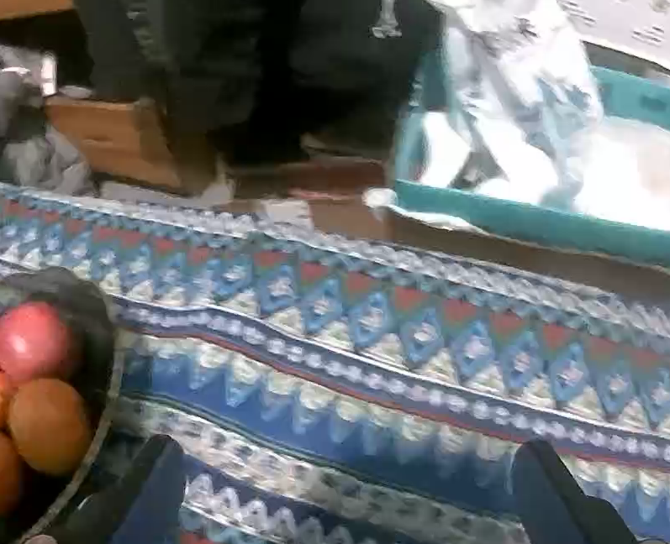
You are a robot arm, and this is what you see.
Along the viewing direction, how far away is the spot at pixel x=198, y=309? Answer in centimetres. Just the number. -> 37.2
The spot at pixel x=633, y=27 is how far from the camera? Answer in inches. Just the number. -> 21.4
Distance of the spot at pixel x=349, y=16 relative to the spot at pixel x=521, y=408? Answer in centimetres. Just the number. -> 47.2
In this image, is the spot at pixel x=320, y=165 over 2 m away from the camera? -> Nope.
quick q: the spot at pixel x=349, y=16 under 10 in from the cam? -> Nope.
